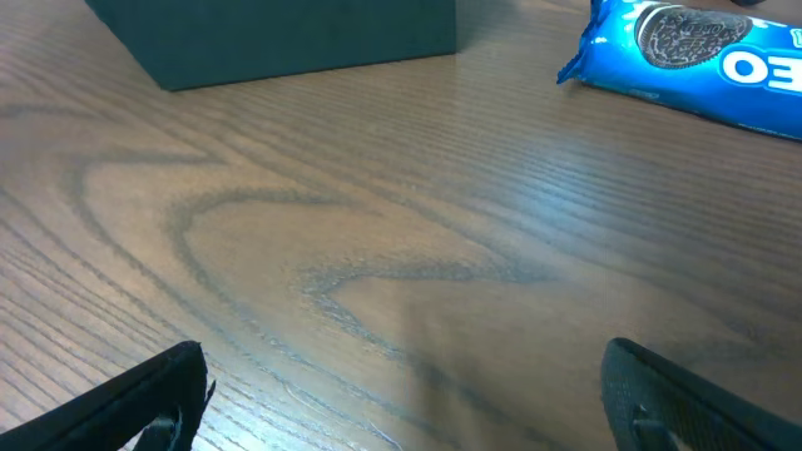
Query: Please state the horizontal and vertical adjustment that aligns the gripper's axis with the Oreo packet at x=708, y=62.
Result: 142 mm to the right, then 62 mm up.
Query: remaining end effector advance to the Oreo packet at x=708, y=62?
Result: 128 mm.
